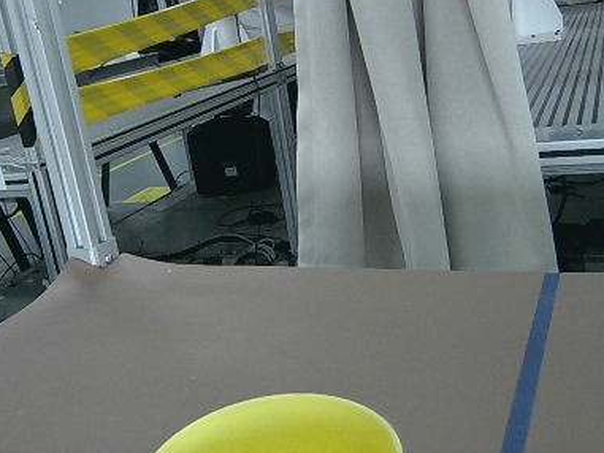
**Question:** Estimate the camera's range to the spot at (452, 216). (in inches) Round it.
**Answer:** 42 inches.

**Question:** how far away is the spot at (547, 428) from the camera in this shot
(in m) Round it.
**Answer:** 0.36 metres.

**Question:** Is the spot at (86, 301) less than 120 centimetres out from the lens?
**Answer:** Yes.

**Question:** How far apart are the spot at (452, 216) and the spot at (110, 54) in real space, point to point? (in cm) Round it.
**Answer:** 96 centimetres.

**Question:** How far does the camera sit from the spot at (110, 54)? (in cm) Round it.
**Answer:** 166 centimetres.

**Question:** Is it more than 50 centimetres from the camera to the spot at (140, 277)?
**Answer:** Yes.

